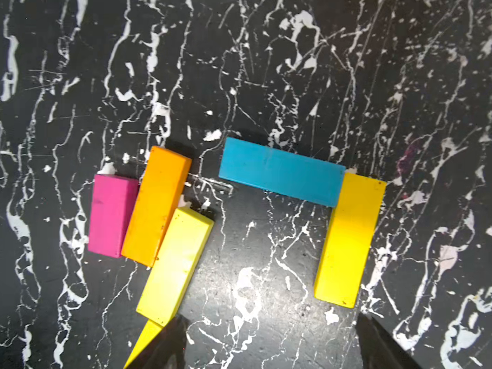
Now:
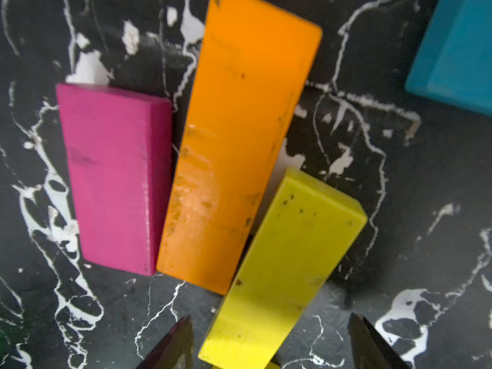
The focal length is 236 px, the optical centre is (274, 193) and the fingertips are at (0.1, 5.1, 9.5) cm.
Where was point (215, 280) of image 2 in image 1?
[147, 258]
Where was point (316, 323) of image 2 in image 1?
[203, 294]
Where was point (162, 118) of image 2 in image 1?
[133, 186]
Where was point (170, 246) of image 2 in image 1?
[128, 241]
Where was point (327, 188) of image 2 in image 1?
[196, 213]
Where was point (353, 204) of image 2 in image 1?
[204, 220]
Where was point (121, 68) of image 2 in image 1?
[120, 168]
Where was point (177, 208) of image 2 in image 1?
[133, 223]
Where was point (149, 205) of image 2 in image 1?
[122, 222]
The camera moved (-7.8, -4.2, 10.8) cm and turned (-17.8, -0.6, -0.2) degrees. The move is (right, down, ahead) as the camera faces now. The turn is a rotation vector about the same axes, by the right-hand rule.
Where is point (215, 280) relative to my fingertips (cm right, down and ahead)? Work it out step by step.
Match in image 1: (147, 258)
Lens distortion: small
Without the rotation = (147, 258) rotated by (17.8, 0.6, 0.2) degrees = (154, 183)
Shift in y = 183 - 280 = -97 px
Pixels from centre = 183 - 193 = -10 px
Depth = (focal length * move down - pixels from centre * move ahead) / shift = (236 * (-4.2) - (-10) * 10.8) / (-97) = (-991.2 - (-108)) / (-97) = -883.2 / (-97) = 9.1 cm
Right of the camera ≈ -2.2 cm
Down from the camera ≈ 3.1 cm
Offset = (right, down, depth) - fingertips = (-2.2, 3.1, 9.1) - (0.1, 5.1, 9.5) = (-2.3, -2.0, -0.4) cm
Between the fingers? no
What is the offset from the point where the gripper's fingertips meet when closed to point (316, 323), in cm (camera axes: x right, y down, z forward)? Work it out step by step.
Match in image 1: (203, 294)
Lens distortion: small
Without the rotation = (203, 294) rotated by (17.8, 0.6, 0.2) degrees = (211, 215)
Shift in y = 215 - 323 = -108 px
Pixels from centre = 215 - 193 = 22 px
Depth = (focal length * move down - pixels from centre * move ahead) / shift = (236 * (-4.2) - 22 * 10.8) / (-108) = (-991.2 - 237.6) / (-108) = -1228.8 / (-108) = 11.4 cm
Right of the camera ≈ 2.1 cm
Down from the camera ≈ 5.9 cm
Offset = (right, down, depth) - fingertips = (2.1, 5.9, 11.4) - (0.1, 5.1, 9.5) = (2.0, 0.8, 1.9) cm
Between the fingers? maybe
